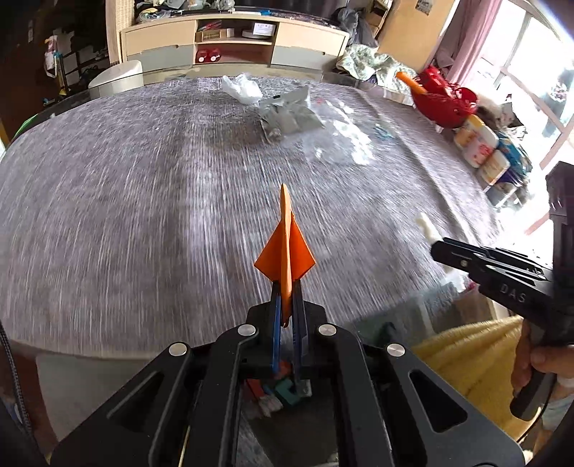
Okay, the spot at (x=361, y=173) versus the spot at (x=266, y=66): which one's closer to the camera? spot at (x=361, y=173)
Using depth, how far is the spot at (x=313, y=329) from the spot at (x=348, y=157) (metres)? 0.216
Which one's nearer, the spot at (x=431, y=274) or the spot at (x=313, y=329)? spot at (x=313, y=329)
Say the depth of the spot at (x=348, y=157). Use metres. 0.240
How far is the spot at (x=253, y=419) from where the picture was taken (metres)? 0.095
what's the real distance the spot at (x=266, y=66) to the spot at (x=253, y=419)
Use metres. 1.611
